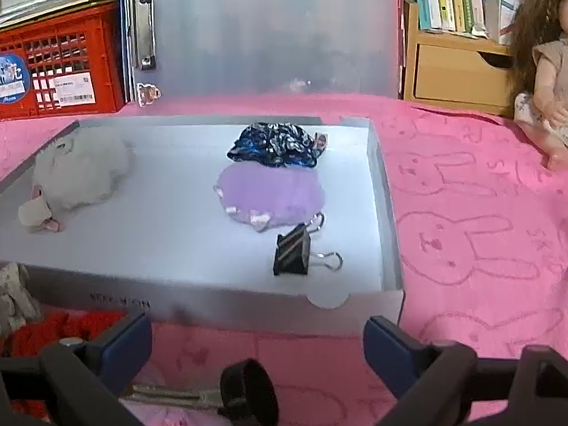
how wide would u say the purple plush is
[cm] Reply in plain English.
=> The real width of the purple plush is roughly 4.4 cm.
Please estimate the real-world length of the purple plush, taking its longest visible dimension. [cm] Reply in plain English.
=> The longest measurement of the purple plush is around 7.3 cm.
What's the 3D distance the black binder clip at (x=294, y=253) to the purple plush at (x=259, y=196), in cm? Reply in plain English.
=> The distance of the black binder clip at (x=294, y=253) from the purple plush at (x=259, y=196) is about 5.0 cm.
